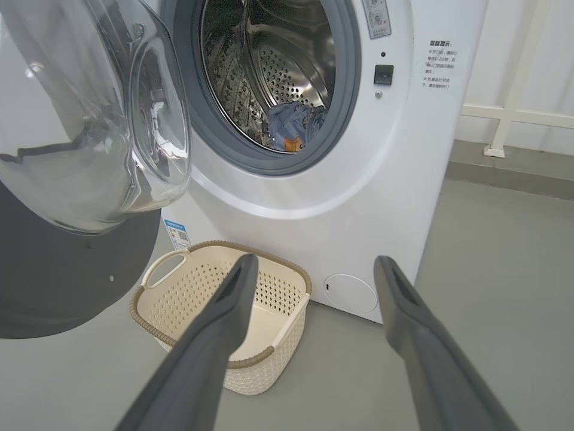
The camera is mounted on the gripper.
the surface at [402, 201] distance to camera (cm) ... 38.7
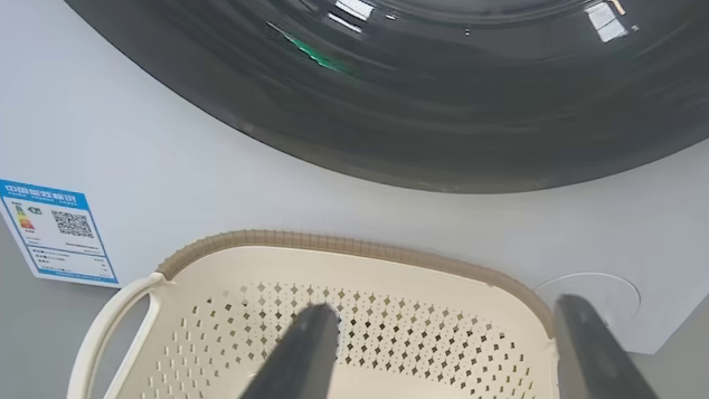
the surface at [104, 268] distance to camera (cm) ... 47.8
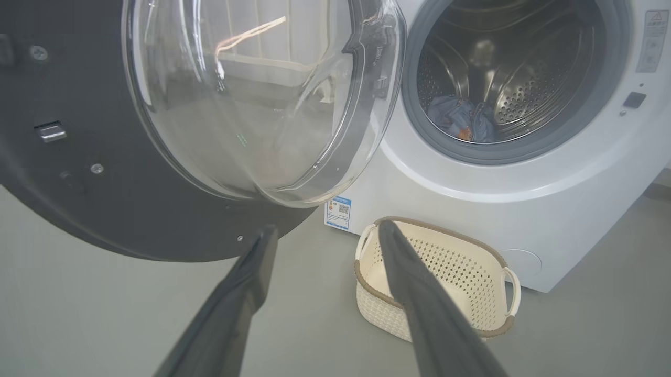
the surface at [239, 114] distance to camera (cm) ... 24.1
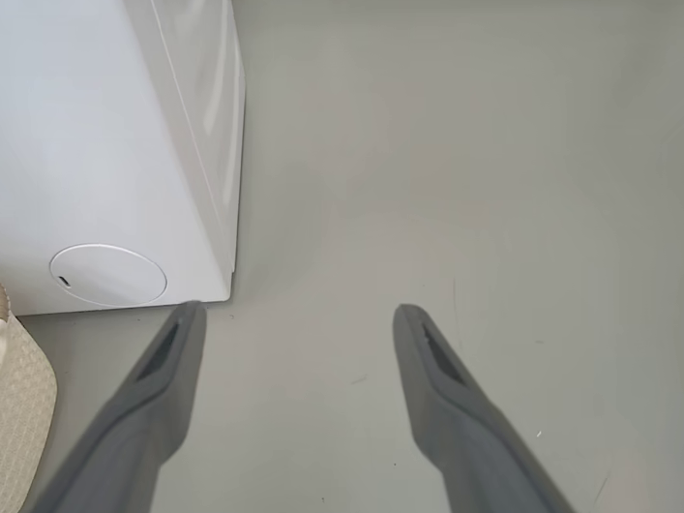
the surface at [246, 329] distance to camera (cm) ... 46.7
